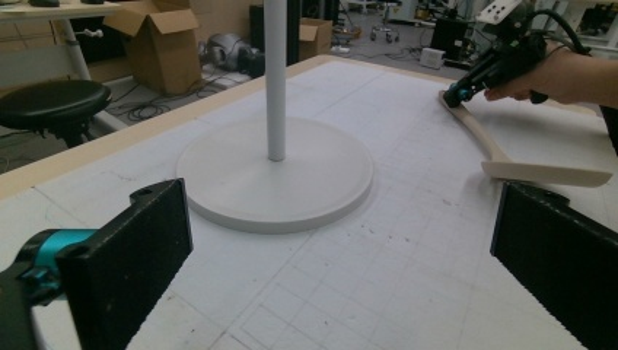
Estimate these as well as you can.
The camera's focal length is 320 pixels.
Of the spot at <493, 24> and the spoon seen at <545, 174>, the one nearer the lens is the spoon seen at <545, 174>.
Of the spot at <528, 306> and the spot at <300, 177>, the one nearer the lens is the spot at <528, 306>.
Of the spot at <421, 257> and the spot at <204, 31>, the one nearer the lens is the spot at <421, 257>.
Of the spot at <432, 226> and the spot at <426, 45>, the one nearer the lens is the spot at <432, 226>.
